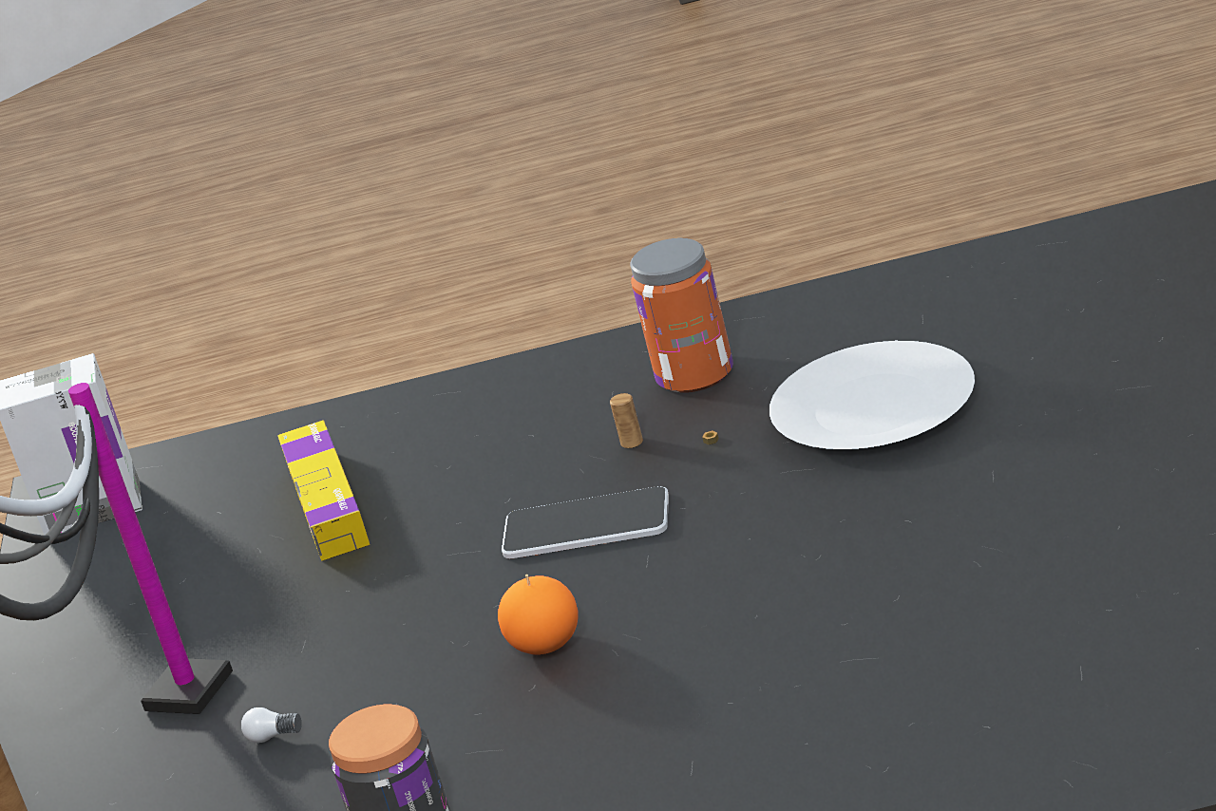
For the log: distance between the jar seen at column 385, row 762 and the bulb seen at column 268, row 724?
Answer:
0.24 m.
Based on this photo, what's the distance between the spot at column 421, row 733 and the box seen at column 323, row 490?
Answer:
0.51 m.
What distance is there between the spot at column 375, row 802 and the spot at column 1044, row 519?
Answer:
0.63 m.
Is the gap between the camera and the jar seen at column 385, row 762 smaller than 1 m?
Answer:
Nope.
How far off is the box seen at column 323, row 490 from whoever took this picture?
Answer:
2.62 m.
